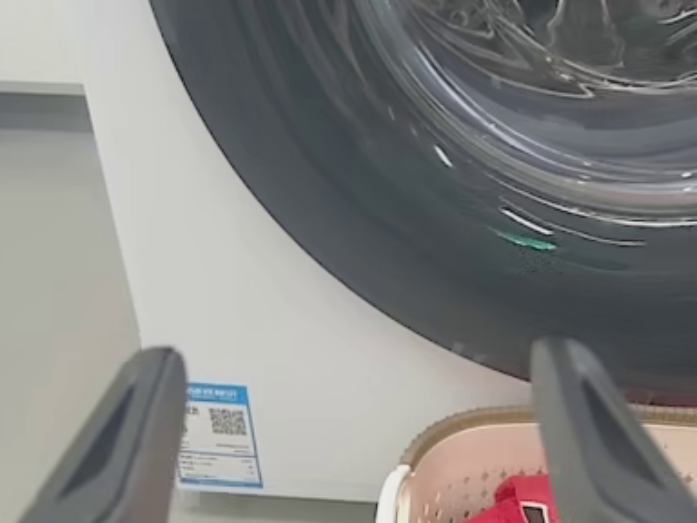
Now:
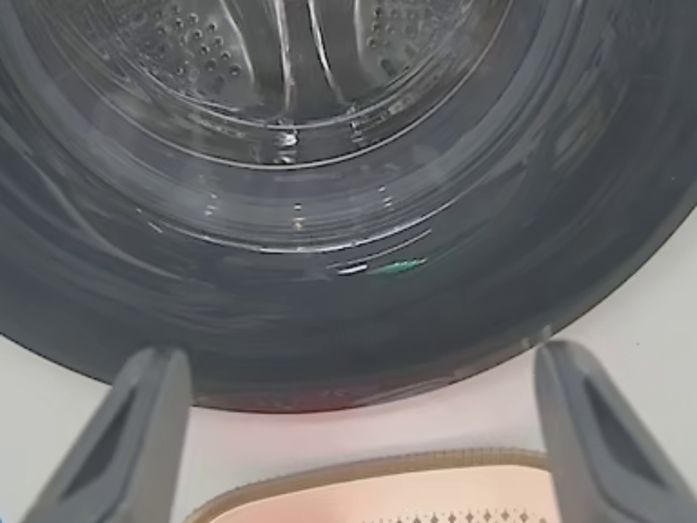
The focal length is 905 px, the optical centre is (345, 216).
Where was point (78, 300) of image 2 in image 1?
[363, 202]
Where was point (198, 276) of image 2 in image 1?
[481, 195]
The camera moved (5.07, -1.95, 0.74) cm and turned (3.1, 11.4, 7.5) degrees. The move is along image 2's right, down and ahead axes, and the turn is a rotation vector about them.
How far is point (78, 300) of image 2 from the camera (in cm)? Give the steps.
Match in image 1: (363, 202)
Lens distortion: small
Without the rotation = (363, 202) rotated by (-3.1, -11.4, -7.5) degrees = (183, 261)
Disparity in x = 183 - 78 = 105 px
Pixels from centre = 183 - 345 = -162 px
Depth = (focal length * move right - pixels from centre * move ahead) / disparity = (905 * 5.07 - (-162) * 0.74) / 105 = (4588.35 - (-119.88)) / 105 = 4708.23 / 105 = 44.8 cm
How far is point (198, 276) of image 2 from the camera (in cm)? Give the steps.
Match in image 1: (481, 195)
Lens distortion: small
Without the rotation = (481, 195) rotated by (-3.1, -11.4, -7.5) degrees = (300, 238)
Disparity in x = 300 - 198 = 102 px
Pixels from centre = 300 - 345 = -45 px
Depth = (focal length * move right - pixels from centre * move ahead) / disparity = (905 * 5.07 - (-45) * 0.74) / 102 = (4588.35 - (-33.3)) / 102 = 4621.65 / 102 = 45.3 cm
